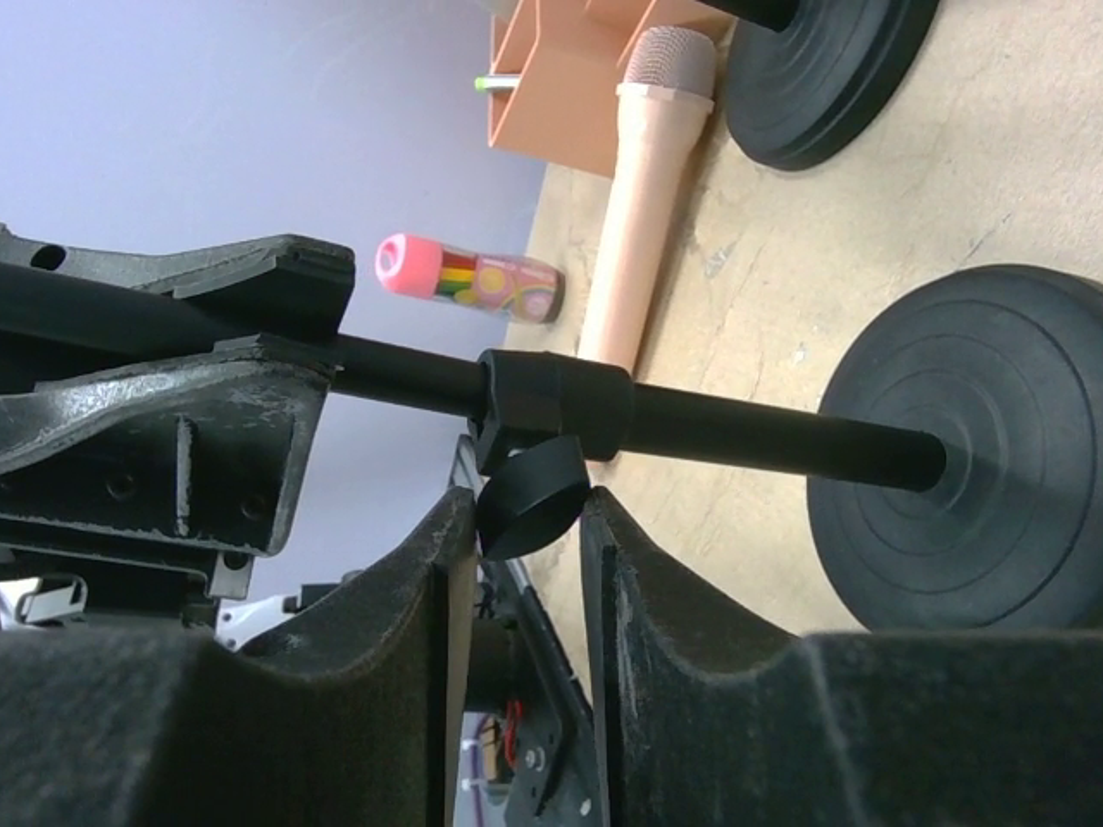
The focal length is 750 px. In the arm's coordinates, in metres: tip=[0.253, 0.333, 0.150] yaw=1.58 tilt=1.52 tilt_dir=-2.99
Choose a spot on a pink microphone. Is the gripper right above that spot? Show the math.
Pink microphone: at (645, 188)
Spot straight below the gripper: (996, 568)
Offset right in the image ≈ -0.106 m
Offset up in the image ≈ 0.233 m
Image right, in the arm's axes = (cos(yaw), sin(yaw)) = (cos(1.58), sin(1.58)) = (-0.009, 1.000)
Image up, in the arm's axes = (-sin(yaw), cos(yaw)) = (-1.000, -0.009)
Move = offset right · image right + offset up · image up = -0.106 · (-0.009, 1.000) + 0.233 · (-1.000, -0.009) = (-0.232, -0.108) m
Goal = tip + move = (0.253, 0.333) + (-0.232, -0.108) = (0.021, 0.225) m
Distance to move = √((-0.232)² + (-0.108)²) = 0.256 m
Lined up (within 0.02 m)? 0.256 ≥ 0.02, so no
